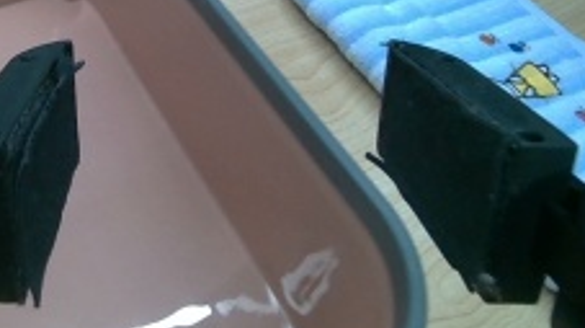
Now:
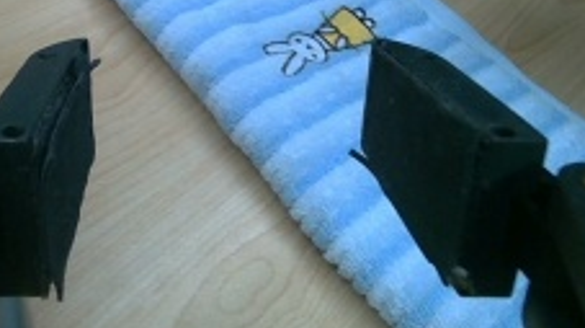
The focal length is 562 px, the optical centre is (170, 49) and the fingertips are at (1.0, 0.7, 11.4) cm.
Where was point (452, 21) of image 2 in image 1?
out of view
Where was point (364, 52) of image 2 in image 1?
[550, 103]
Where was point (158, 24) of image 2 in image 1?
[372, 58]
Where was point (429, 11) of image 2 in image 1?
out of view
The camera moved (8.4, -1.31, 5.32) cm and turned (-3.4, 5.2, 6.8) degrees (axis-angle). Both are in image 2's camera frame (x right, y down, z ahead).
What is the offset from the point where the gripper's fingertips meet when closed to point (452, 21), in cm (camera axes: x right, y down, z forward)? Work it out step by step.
Match in image 1: out of view, so can't triangulate
Depth ≈ 26.6 cm
Right of the camera = (x − centre x) × depth ÷ focal length = (452 − 170) × 26.6 ÷ 562 = 13.3 cm
Down from the camera = (y − centre y) × depth ÷ focal length = (21 − 49) × 26.6 ÷ 562 = -1.3 cm
From the fingertips = (right, down, depth) − fingertips = (13.3, -1.3, 26.6) − (1.0, 0.7, 11.4) = (12.3, -2.0, 15.2) cm
Between the fingers? no
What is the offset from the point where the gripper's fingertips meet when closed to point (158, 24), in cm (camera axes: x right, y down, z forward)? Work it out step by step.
Match in image 1: (372, 58)
Lens distortion: small
Corrected for the turn = (372, 58) rotated by (3.4, -5.2, -6.8) degrees = (314, 4)
Parallax in x = 314 − 158 = 156 px
Pixels from centre = 314 − 170 = 144 px
Depth = (focal length × move right − pixels from centre × move ahead) ÷ parallax = (562 × 8.4 − 144 × 5.32) ÷ 156 = (4720.8 − 766.08) ÷ 156 = 3954.72 ÷ 156 = 25.4 cm
Right of the camera = (x − centre x) × depth ÷ focal length = (158 − 170) × 25.4 ÷ 562 = -0.5 cm
Down from the camera = (y − centre y) × depth ÷ focal length = (24 − 49) × 25.4 ÷ 562 = -1.1 cm
From the fingertips = (right, down, depth) − fingertips = (-0.5, -1.1, 25.4) − (1.0, 0.7, 11.4) = (-1.5, -1.8, 14.0) cm
Between the fingers? no
